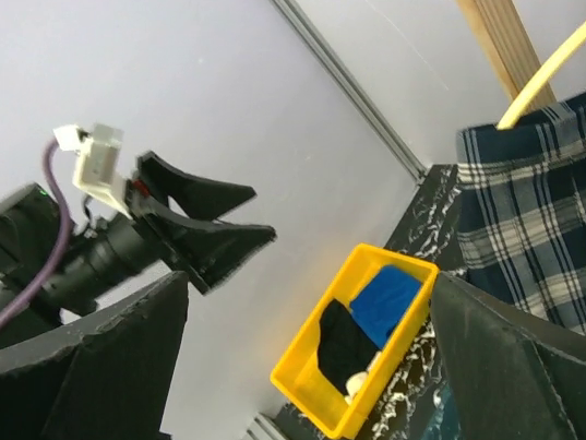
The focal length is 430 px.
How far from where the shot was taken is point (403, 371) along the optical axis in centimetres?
78.9

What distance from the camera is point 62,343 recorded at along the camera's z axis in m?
0.086

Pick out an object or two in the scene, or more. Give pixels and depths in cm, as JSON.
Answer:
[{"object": "skirt", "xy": [567, 233], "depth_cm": 36.8}]

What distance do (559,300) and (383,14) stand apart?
592mm

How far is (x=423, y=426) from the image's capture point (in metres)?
0.700

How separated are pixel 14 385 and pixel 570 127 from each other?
34.3 cm

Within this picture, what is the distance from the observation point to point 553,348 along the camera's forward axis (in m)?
0.077

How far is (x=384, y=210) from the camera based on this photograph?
1.111m

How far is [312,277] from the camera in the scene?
1015mm

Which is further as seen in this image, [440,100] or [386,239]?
[386,239]

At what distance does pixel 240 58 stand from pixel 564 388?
886mm

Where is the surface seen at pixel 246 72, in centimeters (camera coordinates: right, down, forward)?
(-9.5, -30.0, 87.6)

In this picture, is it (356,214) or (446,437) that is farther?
(356,214)

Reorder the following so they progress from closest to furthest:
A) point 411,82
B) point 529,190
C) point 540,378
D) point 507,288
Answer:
point 540,378, point 529,190, point 507,288, point 411,82

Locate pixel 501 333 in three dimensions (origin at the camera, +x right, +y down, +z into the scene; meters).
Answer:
(0.045, 0.025, 0.090)

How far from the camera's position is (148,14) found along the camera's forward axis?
0.770 m

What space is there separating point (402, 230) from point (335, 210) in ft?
0.558

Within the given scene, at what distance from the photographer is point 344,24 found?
85.3cm
